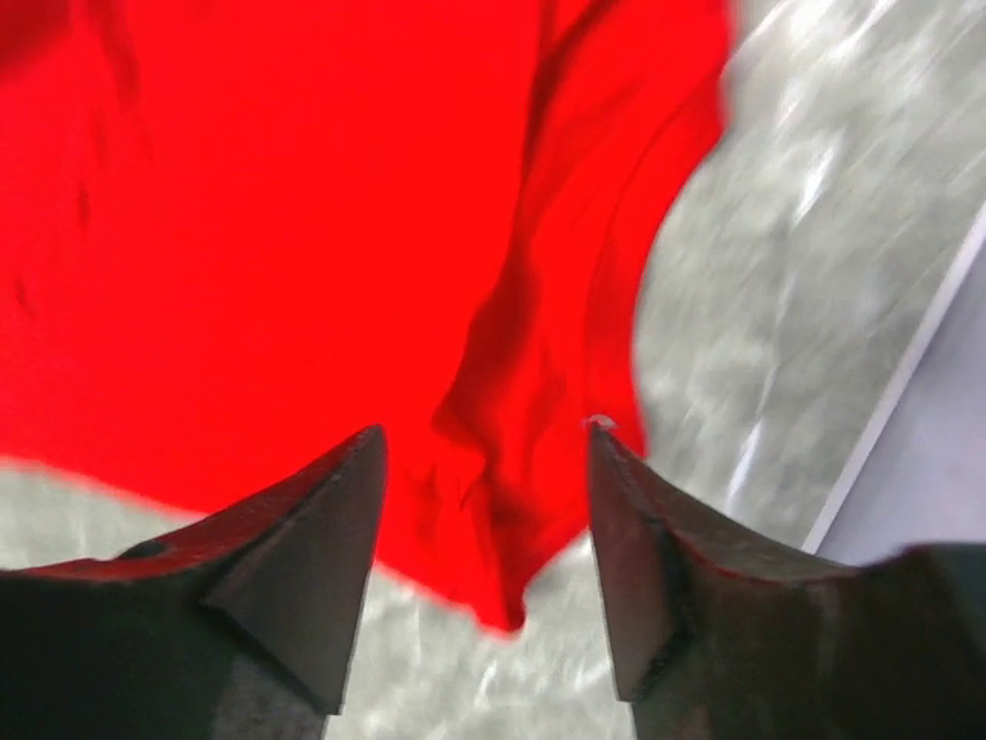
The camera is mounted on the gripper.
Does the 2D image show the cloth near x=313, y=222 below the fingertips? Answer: no
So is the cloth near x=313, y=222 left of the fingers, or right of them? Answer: left
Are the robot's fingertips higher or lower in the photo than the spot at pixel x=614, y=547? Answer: higher
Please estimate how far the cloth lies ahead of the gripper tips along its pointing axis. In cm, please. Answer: about 10.8 cm
